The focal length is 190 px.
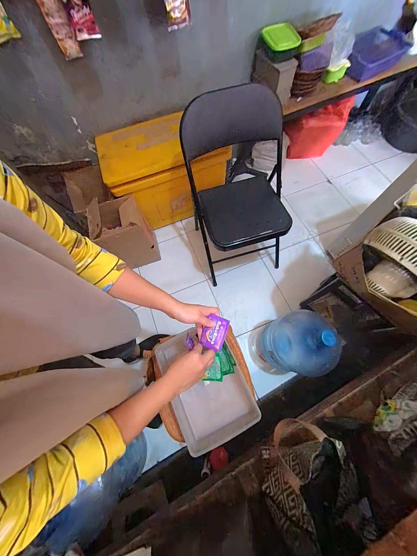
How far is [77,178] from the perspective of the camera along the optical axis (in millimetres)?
1180

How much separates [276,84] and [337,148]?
33.94 inches

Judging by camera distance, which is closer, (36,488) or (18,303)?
(18,303)

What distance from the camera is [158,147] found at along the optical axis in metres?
1.059

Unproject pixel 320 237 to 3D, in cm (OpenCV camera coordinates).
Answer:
(76.5, -27.4, 132.9)

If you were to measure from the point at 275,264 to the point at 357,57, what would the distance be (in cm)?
115.4

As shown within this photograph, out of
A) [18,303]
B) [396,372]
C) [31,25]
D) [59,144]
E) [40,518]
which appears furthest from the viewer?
[59,144]

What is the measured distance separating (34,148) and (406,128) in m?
2.489

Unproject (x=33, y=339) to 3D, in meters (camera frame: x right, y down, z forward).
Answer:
(-0.196, 0.069, 0.217)

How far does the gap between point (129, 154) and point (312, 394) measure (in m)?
1.620

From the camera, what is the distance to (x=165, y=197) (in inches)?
47.14

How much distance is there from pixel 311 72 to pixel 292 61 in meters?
0.153

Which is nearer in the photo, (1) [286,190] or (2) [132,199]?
(2) [132,199]

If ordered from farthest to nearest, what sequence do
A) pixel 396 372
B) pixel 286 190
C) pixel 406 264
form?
pixel 286 190 → pixel 396 372 → pixel 406 264

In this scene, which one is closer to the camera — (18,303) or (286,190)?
(18,303)

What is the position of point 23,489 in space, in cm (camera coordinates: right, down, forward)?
(-21.5, 24.5, 22.6)

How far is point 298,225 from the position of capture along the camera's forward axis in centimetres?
138.9

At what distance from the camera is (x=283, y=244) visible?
1336mm

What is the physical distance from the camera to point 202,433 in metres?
0.524

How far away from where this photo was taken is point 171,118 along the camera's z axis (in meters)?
1.126

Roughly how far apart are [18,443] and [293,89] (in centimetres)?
160.5

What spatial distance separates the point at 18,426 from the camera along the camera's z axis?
7.71 inches

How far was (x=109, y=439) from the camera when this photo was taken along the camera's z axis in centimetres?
31.1
